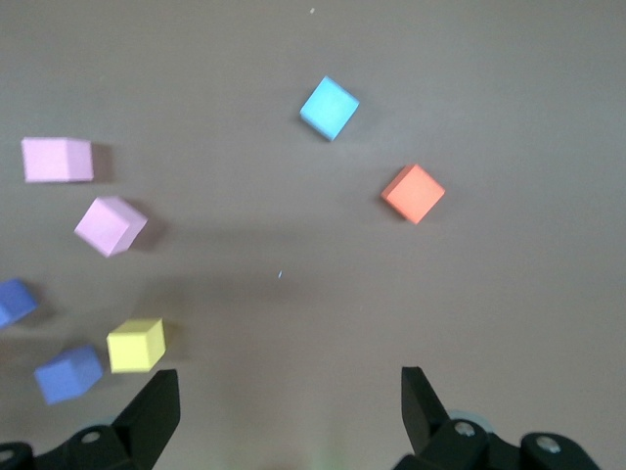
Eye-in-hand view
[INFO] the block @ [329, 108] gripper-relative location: Right: 1.3 inches, up: 7.7 inches, forward: 15.3 inches.
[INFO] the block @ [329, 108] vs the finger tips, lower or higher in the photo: Higher.
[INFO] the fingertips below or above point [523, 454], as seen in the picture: Above.
